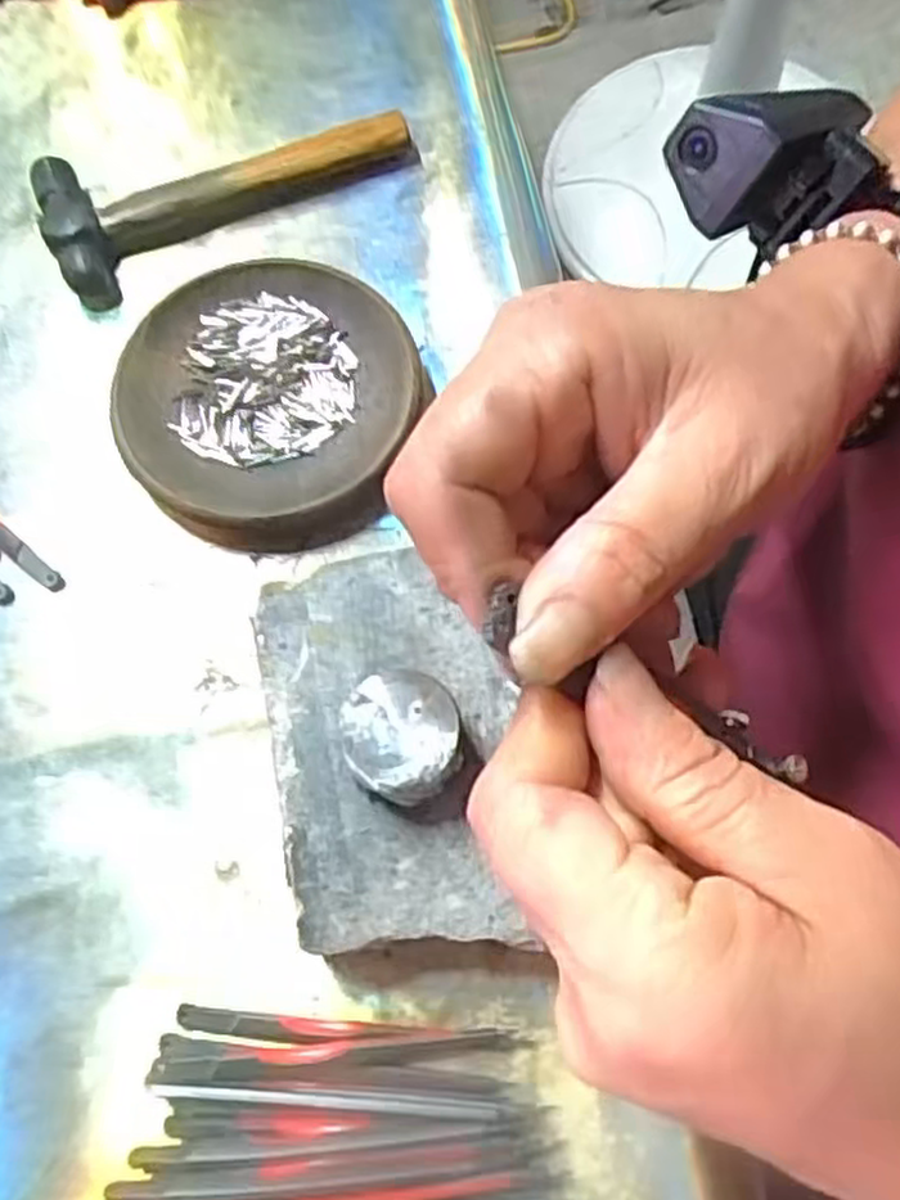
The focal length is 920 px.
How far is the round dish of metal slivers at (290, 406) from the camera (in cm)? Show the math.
Edge pixels: (110, 395), (434, 395)
Physical span across the view ≈ 12.3 cm
Span in the image = 434 − 110 = 324 px
Distance = focal length × physical span ÷ span in the image = 920 × 12.3 ÷ 324 = 34.9 cm
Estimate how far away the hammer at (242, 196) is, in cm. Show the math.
Edge pixels: (36, 201), (415, 152)
Physical span across the view ≈ 16.1 cm
Span in the image = √((415 − 36)² + (201 − 152)²) = 382 px
Distance = focal length × physical span ÷ span in the image = 920 × 16.1 ÷ 382 = 38.8 cm
